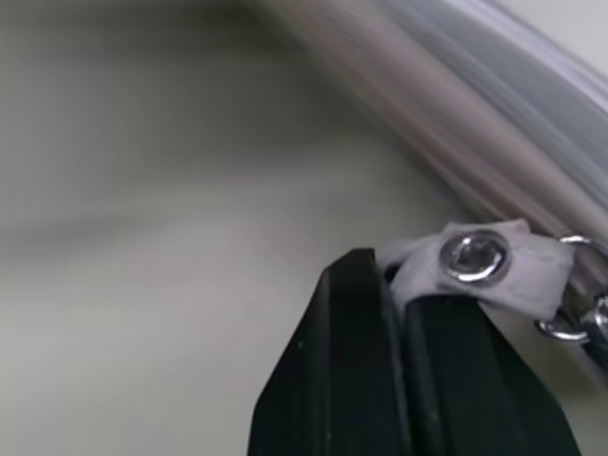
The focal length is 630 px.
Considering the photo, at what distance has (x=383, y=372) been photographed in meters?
0.065

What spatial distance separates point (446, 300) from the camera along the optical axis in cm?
7.2

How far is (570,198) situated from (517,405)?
0.032 metres

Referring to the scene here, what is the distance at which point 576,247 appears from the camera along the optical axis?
7.9 cm

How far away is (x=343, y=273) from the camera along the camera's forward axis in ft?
0.258

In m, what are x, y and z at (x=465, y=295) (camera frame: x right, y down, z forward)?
(0.019, 0.008, 0.073)

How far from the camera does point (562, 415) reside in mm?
63

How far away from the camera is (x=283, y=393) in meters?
0.066

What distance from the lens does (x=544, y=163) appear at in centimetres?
8.3

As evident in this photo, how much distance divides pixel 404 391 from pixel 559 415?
0.61 inches

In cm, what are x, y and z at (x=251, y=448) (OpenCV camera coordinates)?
(-0.5, 2.2, 6.2)

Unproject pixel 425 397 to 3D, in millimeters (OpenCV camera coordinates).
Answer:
(12, 17, 63)

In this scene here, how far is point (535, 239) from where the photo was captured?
0.077 m

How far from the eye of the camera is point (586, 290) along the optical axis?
0.078 metres
